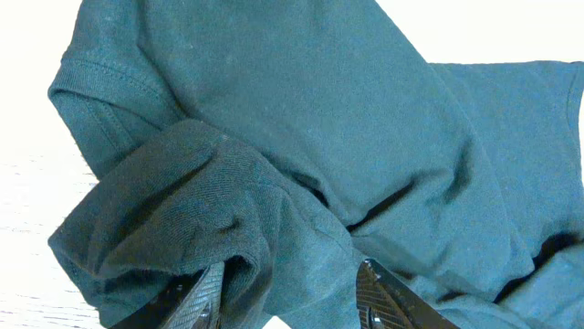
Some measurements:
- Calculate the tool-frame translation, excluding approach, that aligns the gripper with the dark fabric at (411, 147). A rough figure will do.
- Shift 109 mm to the right and 33 mm down.
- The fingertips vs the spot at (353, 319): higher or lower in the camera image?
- The fingertips are higher in the camera image.
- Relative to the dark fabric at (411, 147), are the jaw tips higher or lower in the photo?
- The jaw tips are lower in the photo.
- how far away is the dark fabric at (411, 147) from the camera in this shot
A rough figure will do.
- Roughly 272 mm from the viewpoint.
